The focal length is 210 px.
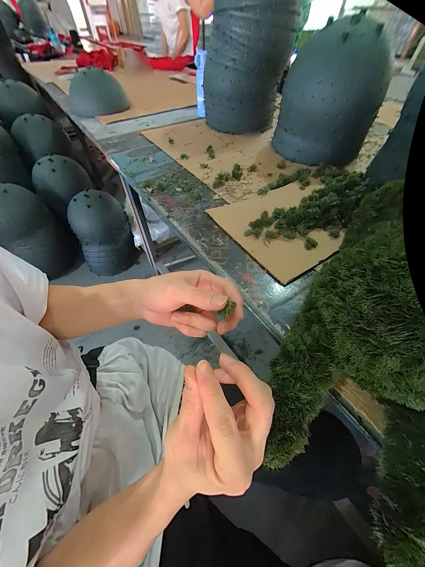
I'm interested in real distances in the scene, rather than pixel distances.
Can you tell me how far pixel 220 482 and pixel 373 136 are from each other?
4.319 feet

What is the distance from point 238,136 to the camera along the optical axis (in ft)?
3.03

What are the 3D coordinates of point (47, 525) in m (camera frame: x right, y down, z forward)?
(-0.178, 0.261, 0.231)

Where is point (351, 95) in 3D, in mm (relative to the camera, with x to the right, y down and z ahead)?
(384, -519, 595)

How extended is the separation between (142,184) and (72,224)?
0.83m

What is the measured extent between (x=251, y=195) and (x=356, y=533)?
3.635 ft

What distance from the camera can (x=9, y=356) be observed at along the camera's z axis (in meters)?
0.22

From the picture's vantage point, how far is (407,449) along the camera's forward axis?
251 mm

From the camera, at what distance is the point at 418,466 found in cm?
23.6

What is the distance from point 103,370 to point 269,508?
2.890 ft

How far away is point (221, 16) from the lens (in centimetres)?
69.1

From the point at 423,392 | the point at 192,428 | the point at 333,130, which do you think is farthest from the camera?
the point at 333,130

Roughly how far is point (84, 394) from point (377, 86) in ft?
3.26

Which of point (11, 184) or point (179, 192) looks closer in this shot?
point (179, 192)

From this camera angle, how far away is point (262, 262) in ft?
1.60

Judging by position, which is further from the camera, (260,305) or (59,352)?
(260,305)

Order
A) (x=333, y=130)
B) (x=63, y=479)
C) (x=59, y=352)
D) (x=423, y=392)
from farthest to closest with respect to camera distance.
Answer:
(x=333, y=130)
(x=59, y=352)
(x=63, y=479)
(x=423, y=392)

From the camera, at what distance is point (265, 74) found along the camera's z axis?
76.8 centimetres

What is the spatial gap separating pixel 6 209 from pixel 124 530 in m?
1.54

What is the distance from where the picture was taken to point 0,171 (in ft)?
4.14

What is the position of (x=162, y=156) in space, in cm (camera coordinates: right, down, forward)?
(-19.6, -49.5, 84.0)

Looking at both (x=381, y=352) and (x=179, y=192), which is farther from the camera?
(x=179, y=192)

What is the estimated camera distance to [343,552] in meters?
0.66
